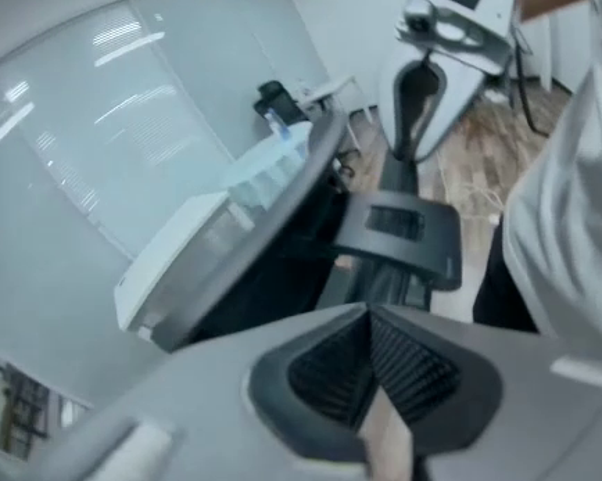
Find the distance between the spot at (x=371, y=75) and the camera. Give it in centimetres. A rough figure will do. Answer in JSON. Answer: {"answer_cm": 245}
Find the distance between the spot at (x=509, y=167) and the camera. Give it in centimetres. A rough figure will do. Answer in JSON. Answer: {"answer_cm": 99}
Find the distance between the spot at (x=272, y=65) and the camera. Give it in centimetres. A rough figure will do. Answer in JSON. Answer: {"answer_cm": 200}
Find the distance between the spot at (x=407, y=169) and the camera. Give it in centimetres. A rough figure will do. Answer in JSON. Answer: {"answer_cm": 17}
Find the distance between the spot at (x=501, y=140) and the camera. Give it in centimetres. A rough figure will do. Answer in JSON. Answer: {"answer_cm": 116}
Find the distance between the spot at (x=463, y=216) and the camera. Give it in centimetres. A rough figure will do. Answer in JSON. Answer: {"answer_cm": 106}
